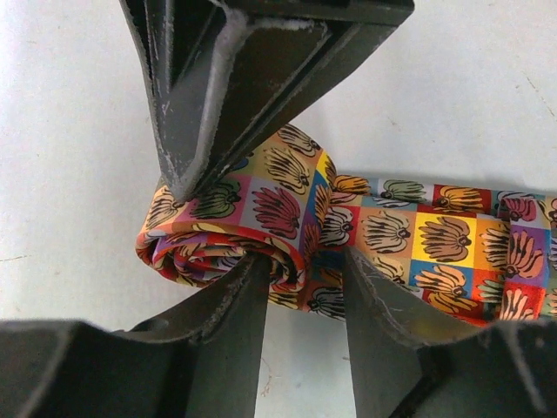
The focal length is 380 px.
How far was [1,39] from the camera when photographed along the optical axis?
0.840 feet

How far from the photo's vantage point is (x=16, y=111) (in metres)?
0.23

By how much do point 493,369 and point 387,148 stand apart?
0.14 metres

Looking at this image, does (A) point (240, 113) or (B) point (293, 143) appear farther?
(B) point (293, 143)

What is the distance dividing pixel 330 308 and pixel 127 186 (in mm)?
120

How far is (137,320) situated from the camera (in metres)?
0.17

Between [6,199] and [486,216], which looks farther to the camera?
[6,199]

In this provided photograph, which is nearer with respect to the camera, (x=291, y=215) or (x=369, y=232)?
(x=291, y=215)

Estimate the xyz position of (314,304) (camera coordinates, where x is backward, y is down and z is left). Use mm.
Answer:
(-153, 39, -15)

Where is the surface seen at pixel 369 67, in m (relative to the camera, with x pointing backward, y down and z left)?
(-0.186, -0.072, -0.046)

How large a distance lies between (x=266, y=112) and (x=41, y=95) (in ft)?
0.65

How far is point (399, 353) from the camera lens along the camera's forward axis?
0.193ft

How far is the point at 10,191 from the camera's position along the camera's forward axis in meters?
0.21

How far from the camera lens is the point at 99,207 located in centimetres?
19.7

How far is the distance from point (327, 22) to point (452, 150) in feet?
0.36

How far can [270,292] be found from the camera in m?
0.15

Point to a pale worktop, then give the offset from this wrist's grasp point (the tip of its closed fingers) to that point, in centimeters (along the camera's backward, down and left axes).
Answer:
(40,130), offset (-7.4, -6.3, 14.5)

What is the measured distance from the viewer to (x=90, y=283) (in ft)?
0.61
